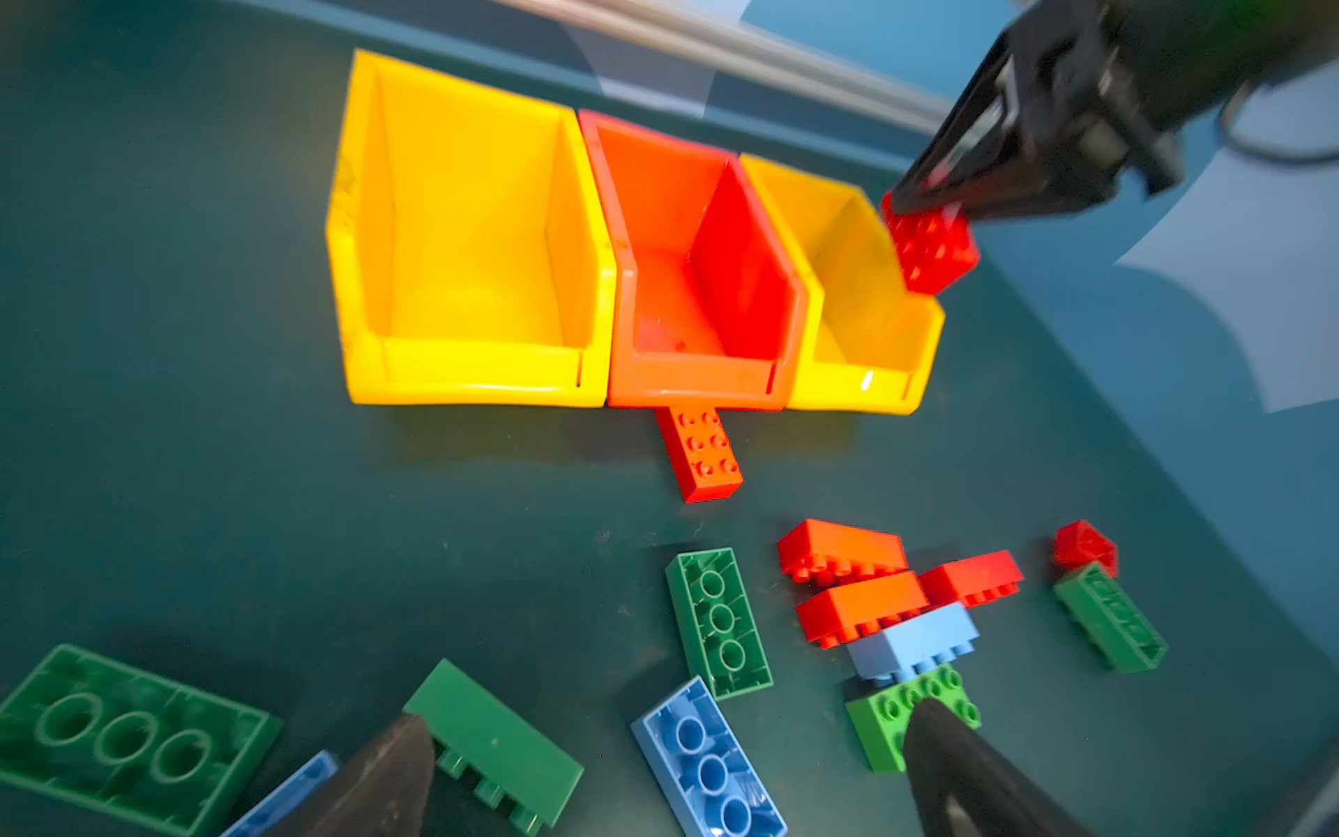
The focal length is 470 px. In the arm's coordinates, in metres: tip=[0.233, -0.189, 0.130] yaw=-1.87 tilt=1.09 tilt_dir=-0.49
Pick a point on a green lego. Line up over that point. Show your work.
Green lego: at (1118, 629)
Where the gripper would land: (566, 759)
Error right in the picture ~ 0.368 m
Error up in the picture ~ 0.075 m
Picture right, in the arm's axes = (cos(yaw), sin(yaw)) = (cos(-1.87), sin(-1.87)) = (-0.295, -0.956)
Picture up, in the arm's axes = (-sin(yaw), cos(yaw)) = (0.956, -0.295)
Move = error right * picture right + error up * picture up = 0.368 * (-0.295, -0.956) + 0.075 * (0.956, -0.295) = (-0.037, -0.374) m
Goal = tip + move = (0.233, -0.189) + (-0.037, -0.374) = (0.196, -0.563) m
Distance to move = sqrt((-0.037)**2 + (-0.374)**2) = 0.376 m
Lined up to begin with (within 0.02 m)? 0.376 >= 0.02, so no
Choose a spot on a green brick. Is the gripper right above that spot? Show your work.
Green brick: at (718, 629)
Where the gripper would land: (566, 759)
Error right in the picture ~ 0.068 m
Error up in the picture ~ 0.050 m
Picture right, in the arm's axes = (cos(yaw), sin(yaw)) = (cos(-1.87), sin(-1.87)) = (-0.295, -0.956)
Picture up, in the arm's axes = (-sin(yaw), cos(yaw)) = (0.956, -0.295)
Move = error right * picture right + error up * picture up = 0.068 * (-0.295, -0.956) + 0.050 * (0.956, -0.295) = (0.028, -0.080) m
Goal = tip + move = (0.233, -0.189) + (0.028, -0.080) = (0.261, -0.269) m
Distance to move = sqrt(0.028**2 + (-0.080)**2) = 0.085 m
Lined up (within 0.02 m)? 0.085 >= 0.02, so no
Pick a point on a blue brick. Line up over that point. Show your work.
Blue brick: at (718, 797)
Where the gripper would land: (566, 759)
Error right in the picture ~ 0.065 m
Error up in the picture ~ -0.011 m
Picture right, in the arm's axes = (cos(yaw), sin(yaw)) = (cos(-1.87), sin(-1.87)) = (-0.295, -0.956)
Picture up, in the arm's axes = (-sin(yaw), cos(yaw)) = (0.956, -0.295)
Move = error right * picture right + error up * picture up = 0.065 * (-0.295, -0.956) + (-0.011) * (0.956, -0.295) = (-0.030, -0.059) m
Goal = tip + move = (0.233, -0.189) + (-0.030, -0.059) = (0.203, -0.248) m
Distance to move = sqrt((-0.030)**2 + (-0.059)**2) = 0.066 m
Lined up to begin with (within 0.02 m)? 0.066 >= 0.02, so no
